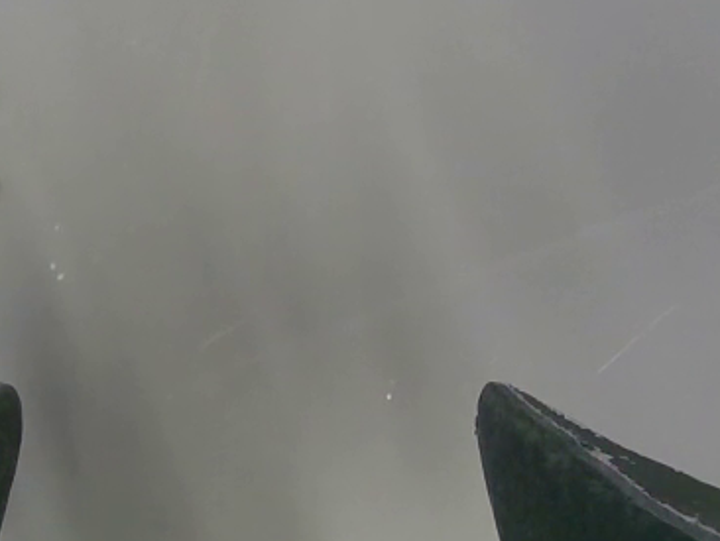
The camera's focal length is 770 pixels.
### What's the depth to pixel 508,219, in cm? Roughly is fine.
Approximately 27 cm.

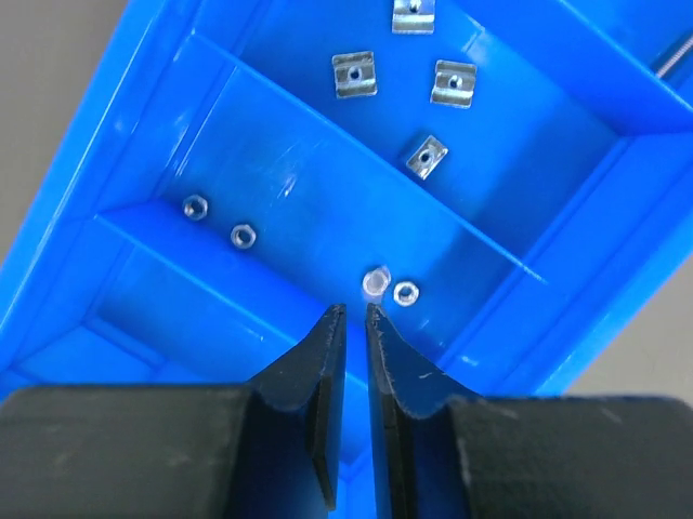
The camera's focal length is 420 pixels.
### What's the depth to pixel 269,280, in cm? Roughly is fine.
Approximately 22 cm.

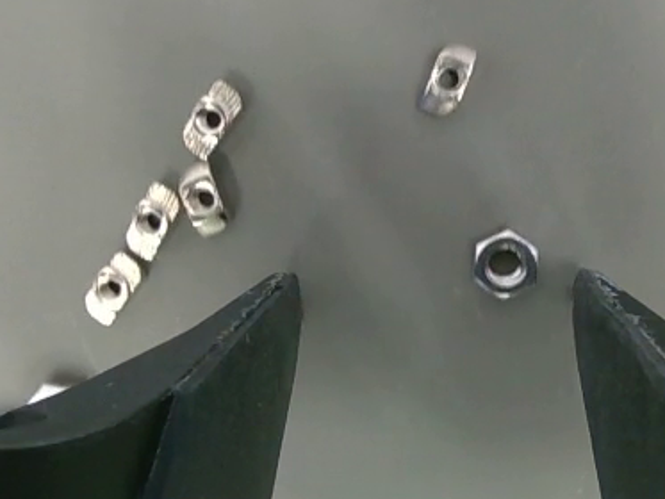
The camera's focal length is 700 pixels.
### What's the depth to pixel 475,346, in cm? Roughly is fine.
Approximately 15 cm.

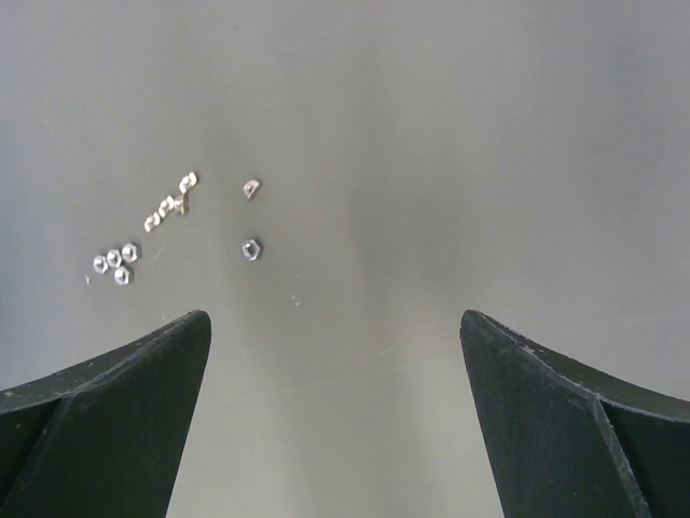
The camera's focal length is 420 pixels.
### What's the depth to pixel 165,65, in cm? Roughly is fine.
Approximately 30 cm.

